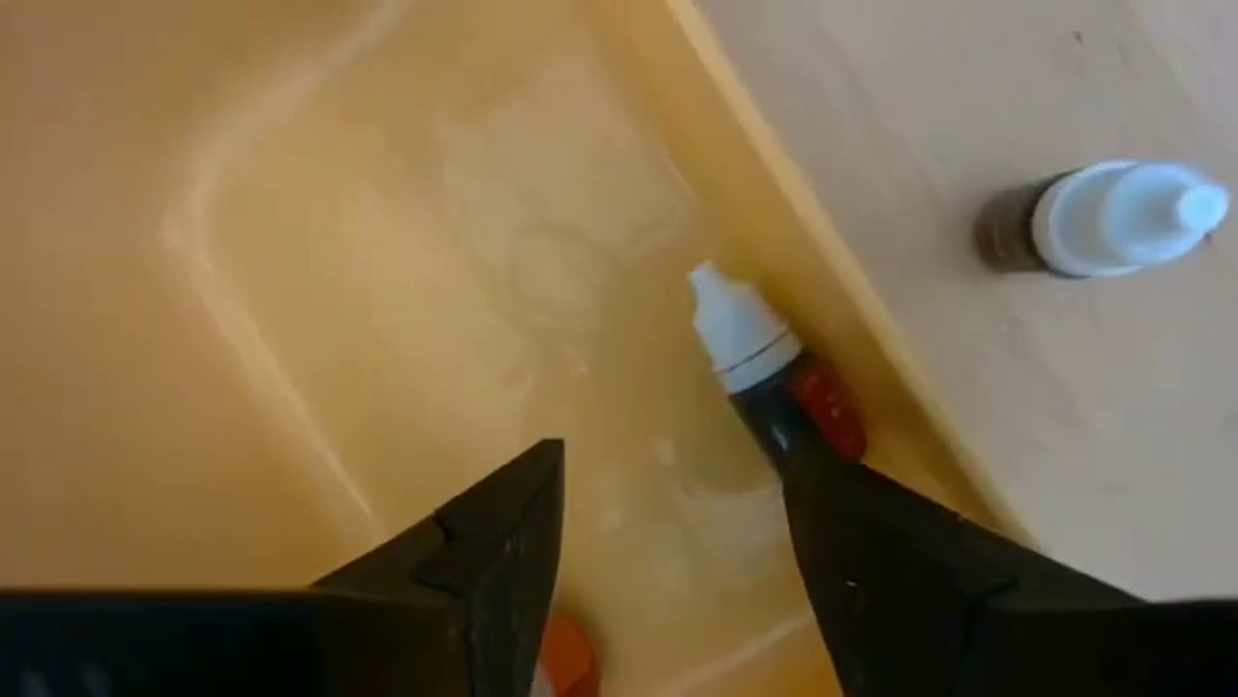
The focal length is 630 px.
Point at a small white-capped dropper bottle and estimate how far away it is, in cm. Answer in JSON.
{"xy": [753, 378], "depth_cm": 12.1}
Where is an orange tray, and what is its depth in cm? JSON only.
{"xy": [331, 291], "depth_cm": 14.8}
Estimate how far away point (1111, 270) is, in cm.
9.7
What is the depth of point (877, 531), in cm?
7.5
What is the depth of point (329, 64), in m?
0.144
